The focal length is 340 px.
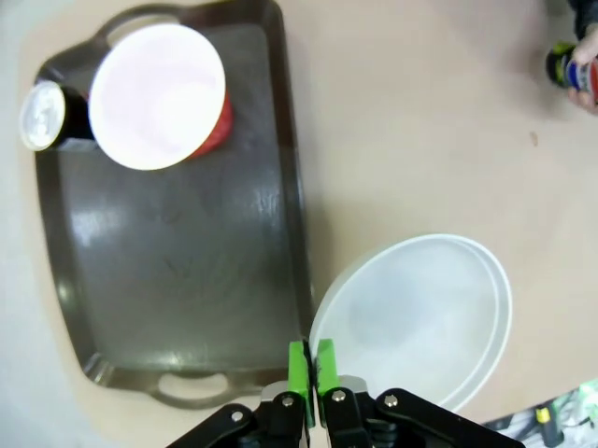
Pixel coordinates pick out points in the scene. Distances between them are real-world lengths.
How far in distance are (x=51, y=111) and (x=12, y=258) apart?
240mm

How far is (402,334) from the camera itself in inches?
6.42

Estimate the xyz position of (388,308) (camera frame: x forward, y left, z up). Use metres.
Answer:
(0.158, -0.047, -0.038)

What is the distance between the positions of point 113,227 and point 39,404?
12.63 inches

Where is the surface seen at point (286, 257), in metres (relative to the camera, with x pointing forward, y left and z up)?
(0.317, 0.005, -0.024)

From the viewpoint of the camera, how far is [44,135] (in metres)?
0.187

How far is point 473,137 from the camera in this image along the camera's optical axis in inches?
12.36

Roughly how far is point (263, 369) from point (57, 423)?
1.120ft

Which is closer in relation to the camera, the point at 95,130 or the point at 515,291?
the point at 95,130

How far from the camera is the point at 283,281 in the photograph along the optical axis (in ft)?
1.059

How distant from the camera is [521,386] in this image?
1.231ft

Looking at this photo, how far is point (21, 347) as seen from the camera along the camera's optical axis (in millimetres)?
331

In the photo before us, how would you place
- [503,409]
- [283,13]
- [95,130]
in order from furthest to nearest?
1. [503,409]
2. [283,13]
3. [95,130]

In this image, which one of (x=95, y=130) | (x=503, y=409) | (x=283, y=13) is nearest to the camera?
(x=95, y=130)

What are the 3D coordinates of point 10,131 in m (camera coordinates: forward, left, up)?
(0.283, 0.325, 0.116)

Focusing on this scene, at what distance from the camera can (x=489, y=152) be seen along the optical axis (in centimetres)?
31.9

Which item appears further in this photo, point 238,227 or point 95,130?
point 238,227

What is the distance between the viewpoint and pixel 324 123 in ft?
0.984

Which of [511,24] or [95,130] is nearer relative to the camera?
[95,130]

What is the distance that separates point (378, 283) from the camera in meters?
0.154

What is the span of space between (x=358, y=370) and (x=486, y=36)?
368 millimetres

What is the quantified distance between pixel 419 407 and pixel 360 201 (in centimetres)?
24.7

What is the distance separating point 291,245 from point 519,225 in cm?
27.2
